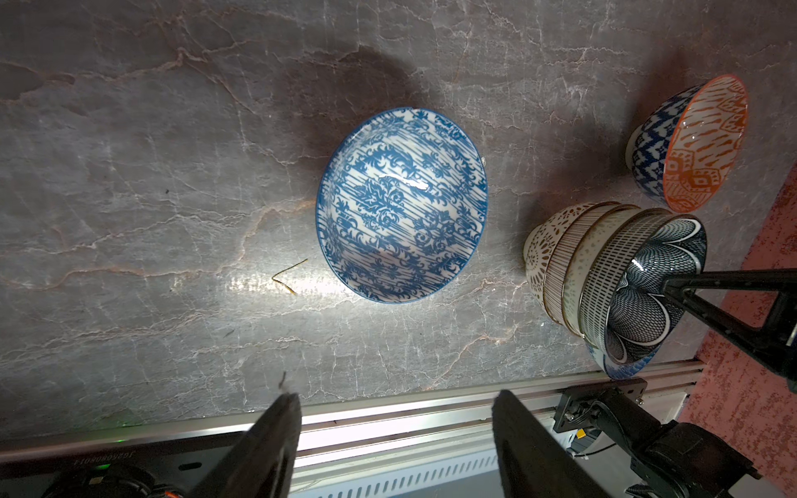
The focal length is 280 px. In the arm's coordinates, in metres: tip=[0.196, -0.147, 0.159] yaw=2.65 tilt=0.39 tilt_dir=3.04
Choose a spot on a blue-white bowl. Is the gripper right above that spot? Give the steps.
Blue-white bowl: pixel (401, 204)
Where the gripper would land: (343, 287)
Error right in the image ≈ 0.058 m
Error up in the image ≈ 0.037 m
Image right, in the arm's axes = (cos(yaw), sin(yaw)) = (cos(2.65), sin(2.65)) = (-0.882, 0.472)
Image up, in the arm's axes = (-sin(yaw), cos(yaw)) = (-0.472, -0.882)
Move = error right * image right + error up * image up = 0.058 * (-0.882, 0.472) + 0.037 * (-0.472, -0.882) = (-0.069, -0.005) m
Target = tip + move = (0.196, -0.147) + (-0.069, -0.005) = (0.127, -0.152) m
Length of the move = sqrt((-0.069)^2 + (-0.005)^2) = 0.069 m
Lined up (within 0.02 m)? 0.069 >= 0.02, so no
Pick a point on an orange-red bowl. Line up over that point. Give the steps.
Orange-red bowl: pixel (690, 142)
Where the gripper would land: (343, 287)
Error right in the image ≈ 0.397 m
Error up in the image ≈ 0.083 m
Image right, in the arm's axes = (cos(yaw), sin(yaw)) = (cos(2.65), sin(2.65)) = (-0.882, 0.472)
Image up, in the arm's axes = (-sin(yaw), cos(yaw)) = (-0.472, -0.882)
Move = error right * image right + error up * image up = 0.397 * (-0.882, 0.472) + 0.083 * (-0.472, -0.882) = (-0.389, 0.114) m
Target = tip + move = (0.196, -0.147) + (-0.389, 0.114) = (-0.193, -0.033) m
Length of the move = sqrt((-0.389)^2 + 0.114^2) = 0.405 m
Lined up before the move (within 0.02 m)? 0.405 >= 0.02, so no
